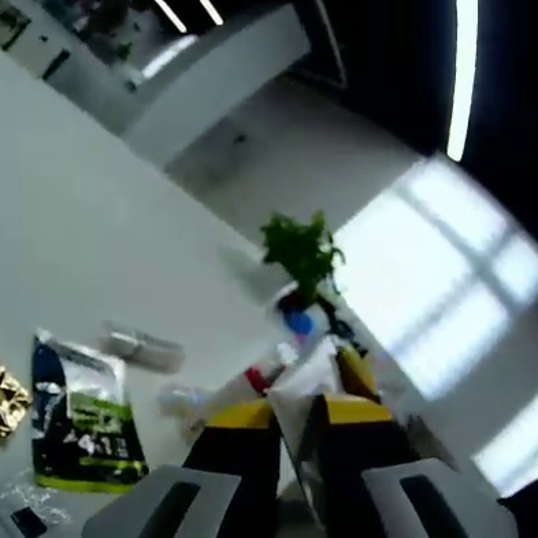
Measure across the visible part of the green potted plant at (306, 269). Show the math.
True size ≈ 35.5 cm
Opposite edges: (290, 216), (317, 301)
Size in pixels = √((317 − 290)² + (301 − 216)²) = 89 px
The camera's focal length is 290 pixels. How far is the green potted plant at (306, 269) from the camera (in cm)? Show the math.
Depth = focal length × true size / size in pixels = 290 × 35.5 / 89 = 115.7 cm
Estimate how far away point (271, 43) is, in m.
2.13
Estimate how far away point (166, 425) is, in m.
0.28
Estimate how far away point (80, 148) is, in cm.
53.9
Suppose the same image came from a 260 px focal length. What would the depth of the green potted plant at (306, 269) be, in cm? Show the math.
Depth = focal length × true size / size in pixels = 260 × 35.5 / 89 = 103.7 cm
